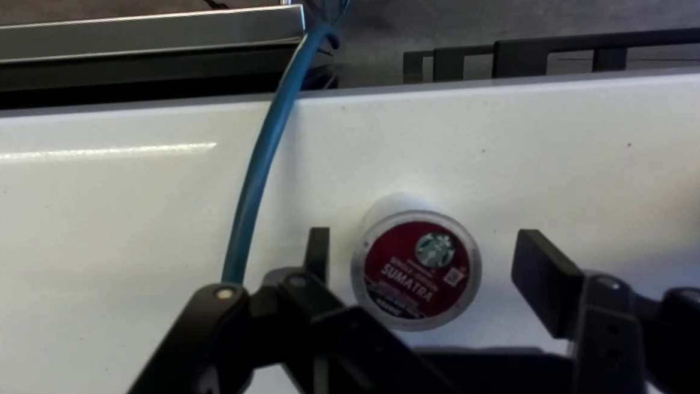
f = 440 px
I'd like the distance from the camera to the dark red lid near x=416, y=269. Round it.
16 centimetres
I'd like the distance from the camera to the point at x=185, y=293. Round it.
21 centimetres
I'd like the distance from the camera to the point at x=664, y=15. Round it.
98 centimetres
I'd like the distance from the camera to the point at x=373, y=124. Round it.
19 centimetres
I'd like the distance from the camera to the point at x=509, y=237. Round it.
20 centimetres
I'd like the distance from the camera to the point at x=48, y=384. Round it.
23 centimetres
